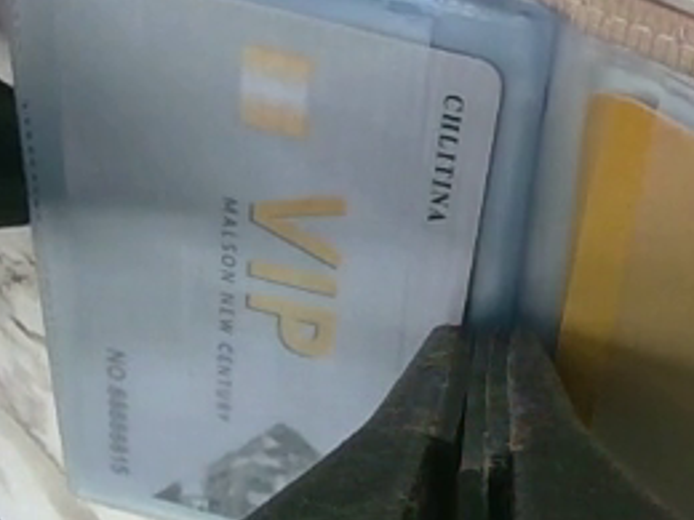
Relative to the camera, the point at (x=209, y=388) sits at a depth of 0.169 m.
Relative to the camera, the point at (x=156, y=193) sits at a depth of 0.153 m.
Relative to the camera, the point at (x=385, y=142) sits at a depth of 0.137 m.
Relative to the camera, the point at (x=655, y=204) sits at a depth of 0.122 m.
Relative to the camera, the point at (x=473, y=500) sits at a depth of 0.092 m.
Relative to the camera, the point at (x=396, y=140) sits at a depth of 0.136 m.
